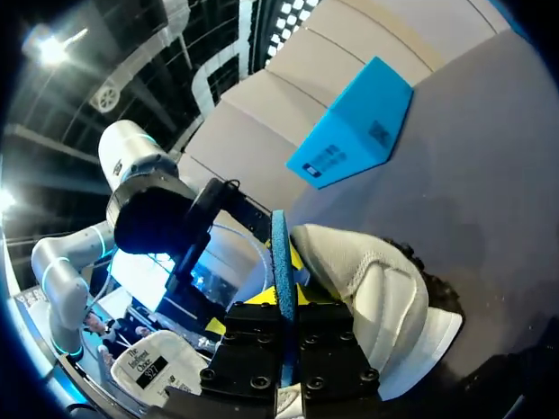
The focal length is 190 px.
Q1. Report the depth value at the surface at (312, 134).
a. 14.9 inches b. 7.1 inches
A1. a

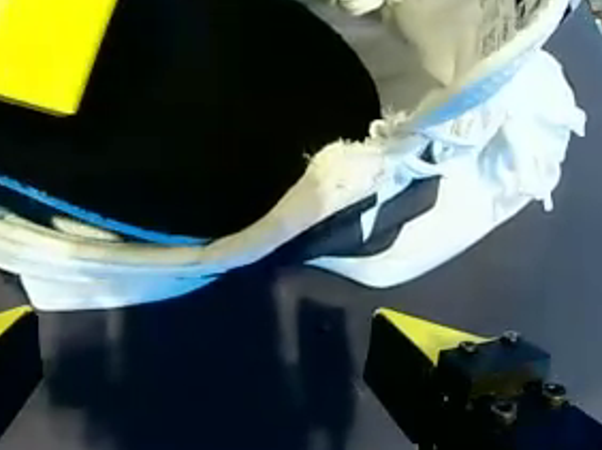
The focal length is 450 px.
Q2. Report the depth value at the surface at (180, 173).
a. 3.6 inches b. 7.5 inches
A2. a

